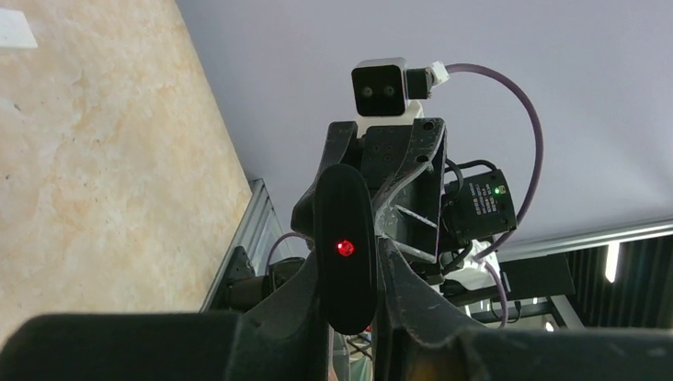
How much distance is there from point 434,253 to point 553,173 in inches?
26.78

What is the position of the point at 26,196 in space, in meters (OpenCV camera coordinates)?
(-0.242, 0.004, 0.320)

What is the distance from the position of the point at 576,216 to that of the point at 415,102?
2.394ft

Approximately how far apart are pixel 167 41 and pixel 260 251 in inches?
15.39

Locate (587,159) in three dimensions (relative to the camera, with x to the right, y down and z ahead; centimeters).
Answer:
(51.7, -6.5, 78.8)

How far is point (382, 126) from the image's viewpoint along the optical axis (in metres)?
0.299

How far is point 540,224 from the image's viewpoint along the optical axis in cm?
87.6

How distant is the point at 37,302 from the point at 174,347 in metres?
0.360

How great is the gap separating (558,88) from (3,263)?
2.682 ft

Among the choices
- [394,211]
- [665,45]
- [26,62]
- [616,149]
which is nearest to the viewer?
[394,211]

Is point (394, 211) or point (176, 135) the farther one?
point (176, 135)

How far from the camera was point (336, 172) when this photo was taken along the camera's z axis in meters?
0.095

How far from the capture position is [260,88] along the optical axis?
754 millimetres

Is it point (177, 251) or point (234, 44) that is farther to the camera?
point (234, 44)

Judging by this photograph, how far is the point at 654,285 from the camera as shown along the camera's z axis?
9.836 feet

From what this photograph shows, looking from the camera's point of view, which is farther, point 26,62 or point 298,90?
point 298,90

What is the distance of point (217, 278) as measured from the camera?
0.590 meters

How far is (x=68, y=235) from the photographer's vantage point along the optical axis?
351 mm

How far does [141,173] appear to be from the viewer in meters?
0.465

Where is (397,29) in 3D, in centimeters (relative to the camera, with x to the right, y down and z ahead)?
(10.7, -28.0, 68.9)

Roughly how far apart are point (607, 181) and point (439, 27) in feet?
1.619

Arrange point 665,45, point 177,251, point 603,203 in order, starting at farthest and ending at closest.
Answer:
point 603,203, point 665,45, point 177,251

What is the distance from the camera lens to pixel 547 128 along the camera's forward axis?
76.0 cm
